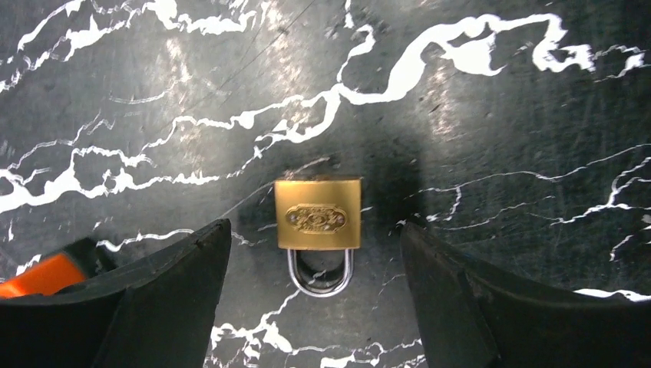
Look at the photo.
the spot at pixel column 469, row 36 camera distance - 130 mm.
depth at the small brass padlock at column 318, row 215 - 140 mm.
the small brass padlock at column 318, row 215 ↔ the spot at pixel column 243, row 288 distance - 61 mm.
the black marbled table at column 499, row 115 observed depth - 136 mm.
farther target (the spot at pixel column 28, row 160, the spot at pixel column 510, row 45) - The spot at pixel column 28, row 160.
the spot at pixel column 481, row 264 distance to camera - 94 mm.
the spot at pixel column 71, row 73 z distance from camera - 148 mm.
